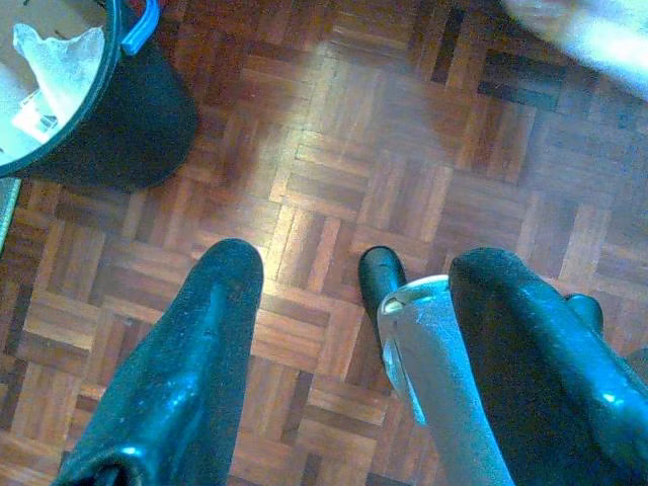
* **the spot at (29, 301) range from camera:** 27.4 in.
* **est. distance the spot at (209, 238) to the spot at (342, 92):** 12.7 in.
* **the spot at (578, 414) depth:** 2.2 in.
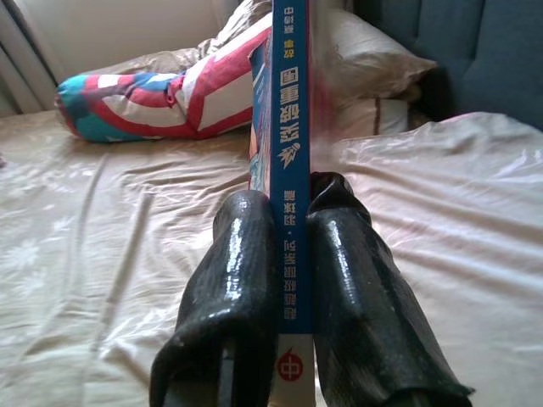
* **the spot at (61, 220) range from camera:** 31.6 in.
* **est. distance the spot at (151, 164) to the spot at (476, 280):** 32.2 in.
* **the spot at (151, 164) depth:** 37.3 in.
